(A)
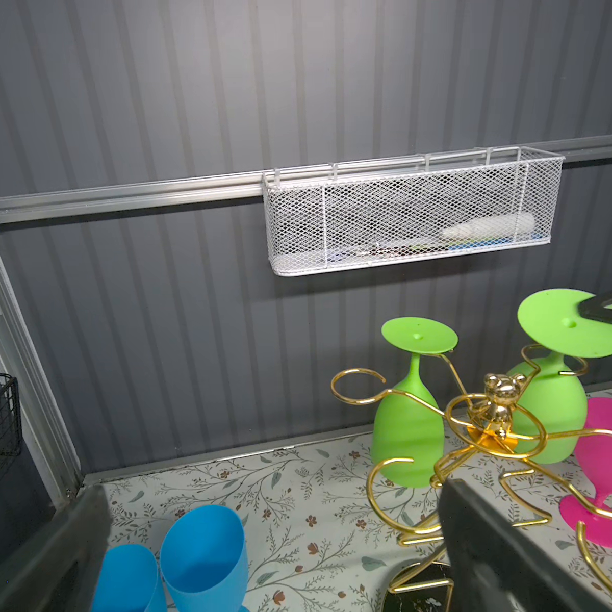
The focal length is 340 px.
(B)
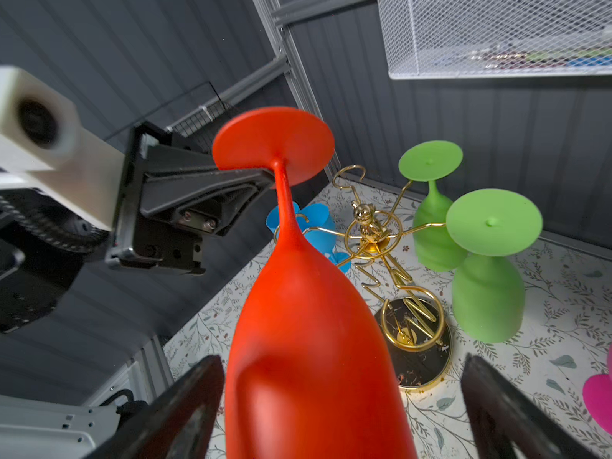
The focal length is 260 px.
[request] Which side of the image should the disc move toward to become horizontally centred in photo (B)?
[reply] left
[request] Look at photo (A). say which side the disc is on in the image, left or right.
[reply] right
